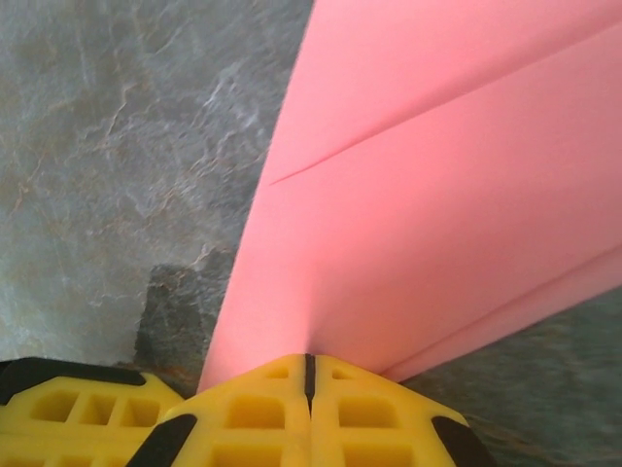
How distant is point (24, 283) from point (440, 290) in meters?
0.22

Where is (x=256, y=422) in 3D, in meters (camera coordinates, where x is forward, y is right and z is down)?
(0.072, -0.011, 0.037)

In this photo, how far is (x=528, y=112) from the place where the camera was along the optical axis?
0.06 m

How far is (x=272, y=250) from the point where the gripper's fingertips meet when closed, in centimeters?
3.2

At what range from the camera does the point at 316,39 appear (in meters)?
0.08

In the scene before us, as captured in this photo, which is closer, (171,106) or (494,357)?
(494,357)

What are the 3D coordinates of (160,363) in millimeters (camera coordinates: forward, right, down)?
(137, -56, 48)

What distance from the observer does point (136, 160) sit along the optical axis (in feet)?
0.41

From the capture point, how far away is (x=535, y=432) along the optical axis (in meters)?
0.07

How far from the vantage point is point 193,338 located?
0.12m

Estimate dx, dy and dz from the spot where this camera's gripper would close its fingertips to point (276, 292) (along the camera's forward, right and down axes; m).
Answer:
(0.004, -0.010, -0.019)

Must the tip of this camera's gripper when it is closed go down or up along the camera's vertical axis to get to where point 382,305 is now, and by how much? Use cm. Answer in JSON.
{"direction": "up", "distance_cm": 1.9}

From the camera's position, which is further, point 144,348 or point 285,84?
point 144,348

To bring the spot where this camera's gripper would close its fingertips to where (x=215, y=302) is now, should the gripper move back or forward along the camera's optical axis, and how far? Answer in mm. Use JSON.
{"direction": "forward", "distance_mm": 20}

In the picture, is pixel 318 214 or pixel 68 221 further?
pixel 68 221

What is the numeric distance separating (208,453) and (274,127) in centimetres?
6.7

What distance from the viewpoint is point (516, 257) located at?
6.5 cm

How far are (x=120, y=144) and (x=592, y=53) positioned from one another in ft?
0.43

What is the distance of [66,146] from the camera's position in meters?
0.15

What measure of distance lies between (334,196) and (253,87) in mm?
35

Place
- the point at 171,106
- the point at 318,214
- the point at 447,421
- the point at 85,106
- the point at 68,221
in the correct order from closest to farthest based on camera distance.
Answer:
the point at 447,421, the point at 318,214, the point at 171,106, the point at 85,106, the point at 68,221

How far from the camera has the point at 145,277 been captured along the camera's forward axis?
0.439ft

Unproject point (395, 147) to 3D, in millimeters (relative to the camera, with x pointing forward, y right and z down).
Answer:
(73, 15, -16)

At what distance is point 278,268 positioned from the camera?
0.10m

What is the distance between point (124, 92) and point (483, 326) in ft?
0.41

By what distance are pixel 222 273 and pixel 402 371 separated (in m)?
0.06

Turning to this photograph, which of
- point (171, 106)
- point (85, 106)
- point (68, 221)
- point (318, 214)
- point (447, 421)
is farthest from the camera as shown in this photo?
point (68, 221)
